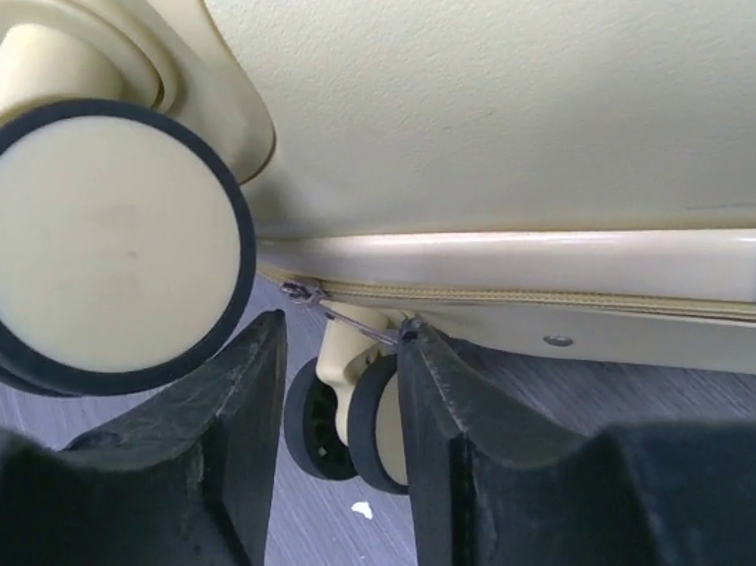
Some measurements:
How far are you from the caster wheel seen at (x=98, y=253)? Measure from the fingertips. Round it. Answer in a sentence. The straight-line distance between the gripper tips and the caster wheel seen at (x=98, y=253) is 2 inches.
